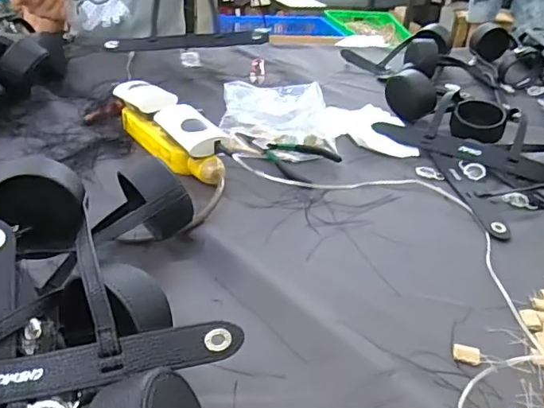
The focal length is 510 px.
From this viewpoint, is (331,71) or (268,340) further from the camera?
(331,71)

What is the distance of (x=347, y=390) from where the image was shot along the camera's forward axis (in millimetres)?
366

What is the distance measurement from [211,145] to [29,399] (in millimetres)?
341

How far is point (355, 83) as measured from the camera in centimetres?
89.3

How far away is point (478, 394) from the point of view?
37.5 centimetres

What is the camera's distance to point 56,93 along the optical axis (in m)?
0.794

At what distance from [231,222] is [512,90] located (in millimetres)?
667

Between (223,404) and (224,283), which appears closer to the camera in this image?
(223,404)

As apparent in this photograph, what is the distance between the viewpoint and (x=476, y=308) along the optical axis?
451 millimetres

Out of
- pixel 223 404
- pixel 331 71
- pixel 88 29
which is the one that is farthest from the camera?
pixel 88 29

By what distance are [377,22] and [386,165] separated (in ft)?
7.485

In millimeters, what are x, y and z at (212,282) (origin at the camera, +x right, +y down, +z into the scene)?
(-53, 71, 461)

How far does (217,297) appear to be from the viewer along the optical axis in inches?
17.55

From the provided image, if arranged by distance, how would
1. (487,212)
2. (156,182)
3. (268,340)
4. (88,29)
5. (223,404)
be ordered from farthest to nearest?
(88,29) → (487,212) → (156,182) → (268,340) → (223,404)

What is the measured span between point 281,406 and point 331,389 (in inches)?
1.52

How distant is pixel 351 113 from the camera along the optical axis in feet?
2.449

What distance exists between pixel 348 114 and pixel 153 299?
0.479 metres

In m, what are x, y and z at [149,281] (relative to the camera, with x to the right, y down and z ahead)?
(-0.087, 0.054, 0.362)

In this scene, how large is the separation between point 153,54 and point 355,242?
0.597 m

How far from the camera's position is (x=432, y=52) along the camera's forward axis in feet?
2.886

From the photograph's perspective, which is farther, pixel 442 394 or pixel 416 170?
pixel 416 170

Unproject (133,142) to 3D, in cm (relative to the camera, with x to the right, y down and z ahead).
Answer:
(-18.5, -8.2, 68.3)

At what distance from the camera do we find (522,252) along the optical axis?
0.523 meters
